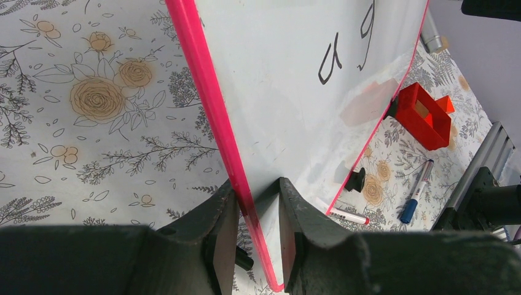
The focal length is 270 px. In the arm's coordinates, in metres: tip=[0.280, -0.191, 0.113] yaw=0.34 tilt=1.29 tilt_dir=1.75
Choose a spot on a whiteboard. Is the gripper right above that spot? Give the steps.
Whiteboard: pixel (303, 75)
Going straight down, the gripper lands at: (257, 183)
Gap right in the image ≈ -0.001 m
Gap up in the image ≈ 0.043 m
Image right, in the arm's axes = (cos(yaw), sin(yaw)) = (cos(0.34), sin(0.34)) = (0.943, 0.333)
Image up, in the arm's axes = (-sin(yaw), cos(yaw)) = (-0.333, 0.943)
Move = gap right × image right + gap up × image up = -0.001 × (0.943, 0.333) + 0.043 × (-0.333, 0.943) = (-0.015, 0.040) m
New position = tip + move = (0.280, -0.191) + (-0.015, 0.040) = (0.265, -0.151) m
Distance to move = √((-0.015)² + 0.040²) = 0.043 m
Lined up (within 0.02 m)? 0.043 ≥ 0.02, so no
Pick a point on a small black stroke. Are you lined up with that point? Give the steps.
Small black stroke: pixel (335, 53)
Going straight down, the gripper lands at: (257, 183)
Gap right in the image ≈ 0.027 m
Gap up in the image ≈ 0.070 m
Image right, in the arm's axes = (cos(yaw), sin(yaw)) = (cos(0.34), sin(0.34)) = (0.943, 0.333)
Image up, in the arm's axes = (-sin(yaw), cos(yaw)) = (-0.333, 0.943)
Move = gap right × image right + gap up × image up = 0.027 × (0.943, 0.333) + 0.070 × (-0.333, 0.943) = (0.002, 0.075) m
New position = tip + move = (0.280, -0.191) + (0.002, 0.075) = (0.282, -0.116) m
Distance to move = √(0.002² + 0.075²) = 0.075 m
Lined up (within 0.02 m)? 0.075 ≥ 0.02, so no
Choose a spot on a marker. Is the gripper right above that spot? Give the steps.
Marker: pixel (406, 217)
Going straight down, the gripper lands at: (257, 183)
Gap right in the image ≈ 0.280 m
Gap up in the image ≈ 0.009 m (as if seen from straight overhead; perspective puts the point's pixel below the landing spot)
Image right, in the arm's axes = (cos(yaw), sin(yaw)) = (cos(0.34), sin(0.34)) = (0.943, 0.333)
Image up, in the arm's axes = (-sin(yaw), cos(yaw)) = (-0.333, 0.943)
Move = gap right × image right + gap up × image up = 0.280 × (0.943, 0.333) + 0.009 × (-0.333, 0.943) = (0.261, 0.102) m
New position = tip + move = (0.280, -0.191) + (0.261, 0.102) = (0.541, -0.089) m
Distance to move = √(0.261² + 0.102²) = 0.280 m
Lined up (within 0.02 m)? 0.280 ≥ 0.02, so no
